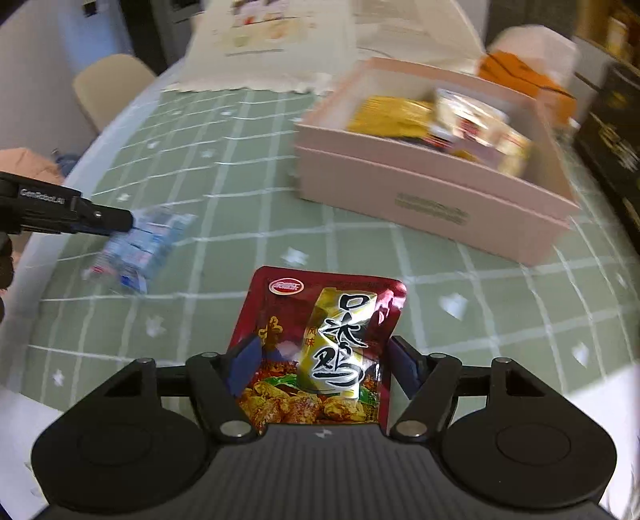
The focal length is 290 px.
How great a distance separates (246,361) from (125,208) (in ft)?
0.819

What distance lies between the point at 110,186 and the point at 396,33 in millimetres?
641

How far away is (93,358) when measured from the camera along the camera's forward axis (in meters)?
0.160

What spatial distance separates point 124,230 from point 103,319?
7.1 cm

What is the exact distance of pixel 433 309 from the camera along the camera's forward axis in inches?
6.80

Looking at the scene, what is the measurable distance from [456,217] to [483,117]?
0.150 metres

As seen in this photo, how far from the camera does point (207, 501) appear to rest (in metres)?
0.034

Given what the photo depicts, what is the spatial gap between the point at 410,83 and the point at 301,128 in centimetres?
19.5

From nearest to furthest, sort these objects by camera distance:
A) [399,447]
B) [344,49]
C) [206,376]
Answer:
[399,447], [206,376], [344,49]

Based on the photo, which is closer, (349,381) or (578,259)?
(349,381)

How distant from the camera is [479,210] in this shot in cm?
17.0

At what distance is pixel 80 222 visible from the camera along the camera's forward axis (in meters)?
0.148

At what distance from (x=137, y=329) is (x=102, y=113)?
3.145 feet

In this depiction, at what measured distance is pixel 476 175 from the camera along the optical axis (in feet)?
0.506

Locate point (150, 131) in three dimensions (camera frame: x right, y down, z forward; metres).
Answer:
(-0.255, -0.203, 0.349)

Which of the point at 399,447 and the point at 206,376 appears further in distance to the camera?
the point at 206,376

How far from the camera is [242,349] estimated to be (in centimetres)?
10.3

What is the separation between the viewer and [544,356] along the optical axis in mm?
147

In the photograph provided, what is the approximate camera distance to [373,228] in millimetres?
212

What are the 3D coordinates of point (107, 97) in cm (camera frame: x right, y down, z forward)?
(-74.4, -59.3, 68.6)

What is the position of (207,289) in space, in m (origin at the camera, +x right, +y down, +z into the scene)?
(-0.079, 0.013, 0.191)

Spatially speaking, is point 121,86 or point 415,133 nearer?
point 415,133

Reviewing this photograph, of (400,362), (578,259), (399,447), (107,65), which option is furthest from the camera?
(107,65)
